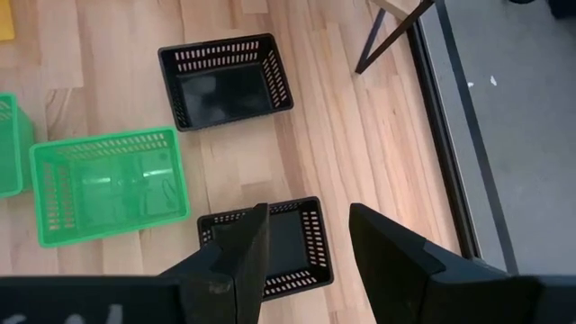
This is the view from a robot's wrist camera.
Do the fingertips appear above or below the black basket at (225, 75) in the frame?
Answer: The fingertips appear below the black basket at (225, 75) in the frame.
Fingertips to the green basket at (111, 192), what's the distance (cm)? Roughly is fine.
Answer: Close to 35 centimeters.
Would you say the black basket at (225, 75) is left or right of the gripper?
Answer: That's left.
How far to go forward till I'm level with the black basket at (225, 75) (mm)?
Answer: Something like 359 millimeters.
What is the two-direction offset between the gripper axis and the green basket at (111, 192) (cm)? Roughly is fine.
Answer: Go 23 centimeters left and 11 centimeters down.
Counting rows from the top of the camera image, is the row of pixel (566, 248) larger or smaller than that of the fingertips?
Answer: The row number is larger for pixel (566, 248).
